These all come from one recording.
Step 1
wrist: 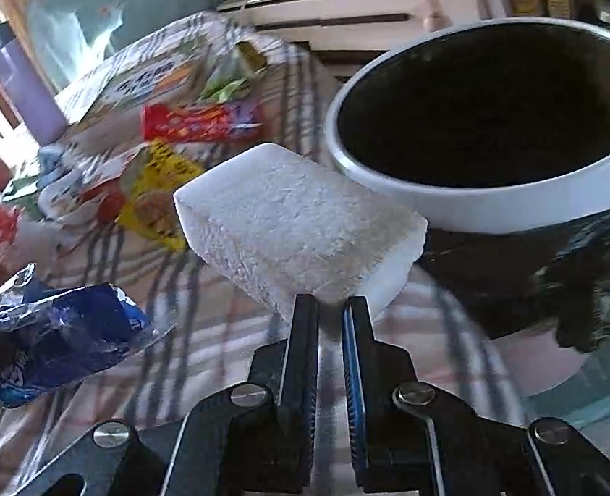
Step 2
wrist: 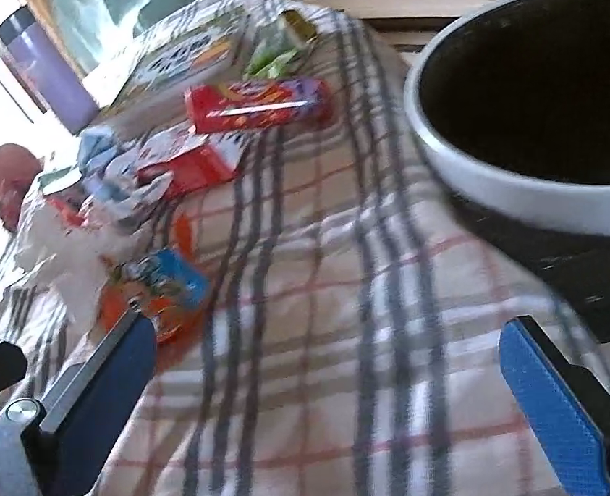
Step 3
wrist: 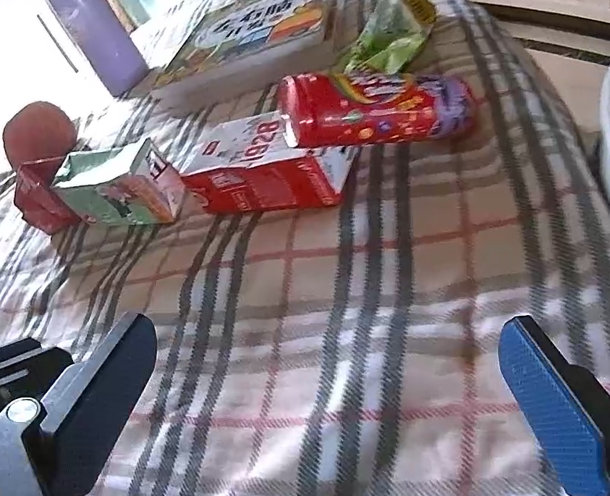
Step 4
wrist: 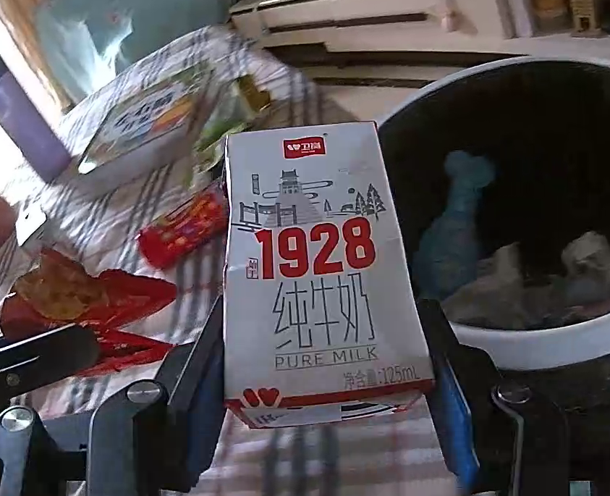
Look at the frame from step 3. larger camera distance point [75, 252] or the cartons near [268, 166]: Point [75, 252].
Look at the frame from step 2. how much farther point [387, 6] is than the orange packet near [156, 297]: 102cm.
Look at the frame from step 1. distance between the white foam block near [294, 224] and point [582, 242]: 12cm.
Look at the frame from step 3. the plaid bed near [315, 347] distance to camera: 17cm.
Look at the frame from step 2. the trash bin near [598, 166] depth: 26cm.
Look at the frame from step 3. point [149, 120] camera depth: 38cm.
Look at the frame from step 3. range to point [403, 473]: 13cm.
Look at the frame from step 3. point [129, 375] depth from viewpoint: 10cm.
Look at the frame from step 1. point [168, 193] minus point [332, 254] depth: 13cm.
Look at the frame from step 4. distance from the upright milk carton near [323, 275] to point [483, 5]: 112cm.
